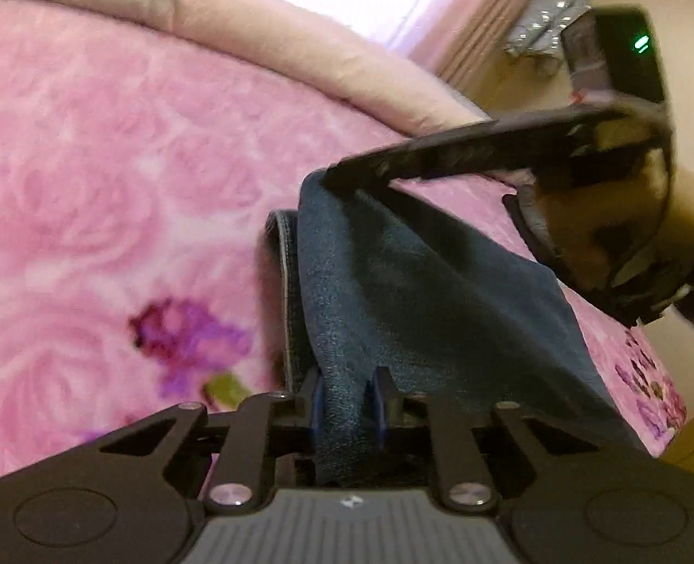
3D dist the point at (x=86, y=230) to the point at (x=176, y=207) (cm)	7
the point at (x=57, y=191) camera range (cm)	20
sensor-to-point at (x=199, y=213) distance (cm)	26
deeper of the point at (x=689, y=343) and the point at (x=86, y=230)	point at (x=689, y=343)
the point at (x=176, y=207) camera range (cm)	25
